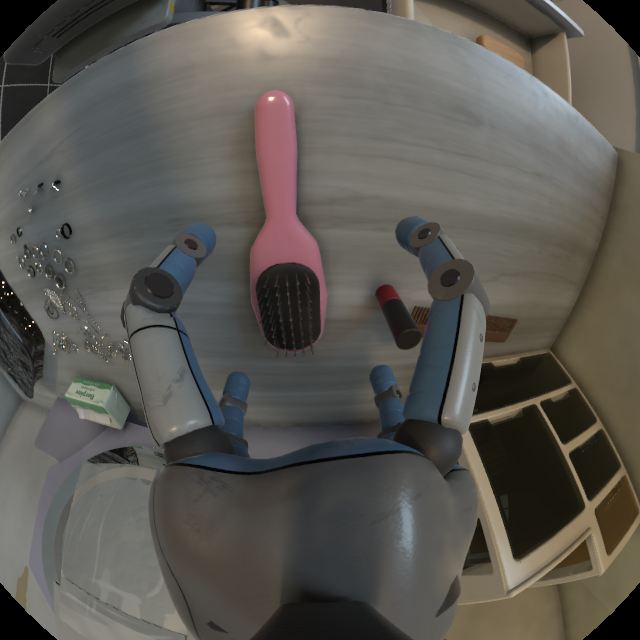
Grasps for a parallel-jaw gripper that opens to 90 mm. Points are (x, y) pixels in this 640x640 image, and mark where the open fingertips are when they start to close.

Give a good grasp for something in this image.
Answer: [[242, 256], [335, 269]]

